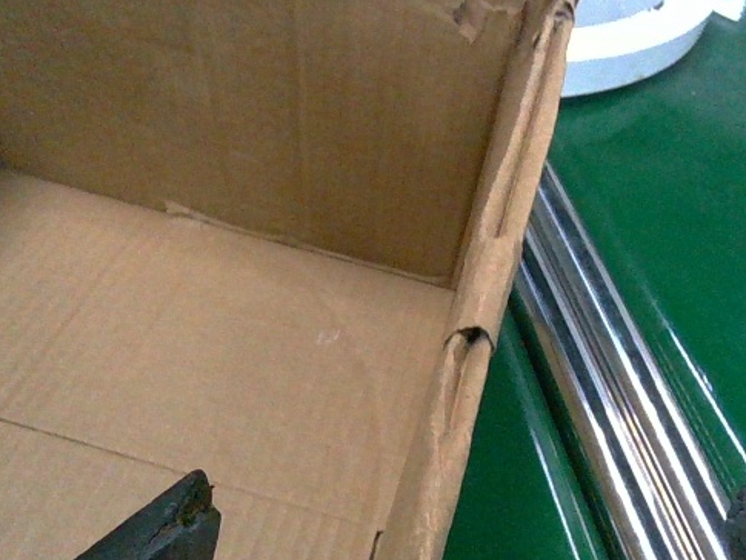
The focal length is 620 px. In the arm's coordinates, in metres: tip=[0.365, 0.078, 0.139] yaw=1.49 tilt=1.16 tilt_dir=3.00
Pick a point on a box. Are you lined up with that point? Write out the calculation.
Box: pixel (228, 202)
Where the gripper would land if lowered vertically: (459, 515)
Gap right in the picture ≈ -0.100 m
Gap up in the picture ≈ 0.227 m
Picture right, in the arm's axes = (cos(yaw), sin(yaw)) = (cos(1.49), sin(1.49)) = (0.081, 0.997)
Picture up, in the arm's axes = (-sin(yaw), cos(yaw)) = (-0.997, 0.081)
Move = gap right × picture right + gap up × picture up = -0.100 × (0.081, 0.997) + 0.227 × (-0.997, 0.081) = (-0.234, -0.081) m
New position = tip + move = (0.365, 0.078) + (-0.234, -0.081) = (0.131, -0.003) m
Length of the move = √((-0.234)² + (-0.081)²) = 0.248 m
Lined up (within 0.02 m)? 0.248 ≥ 0.02, so no
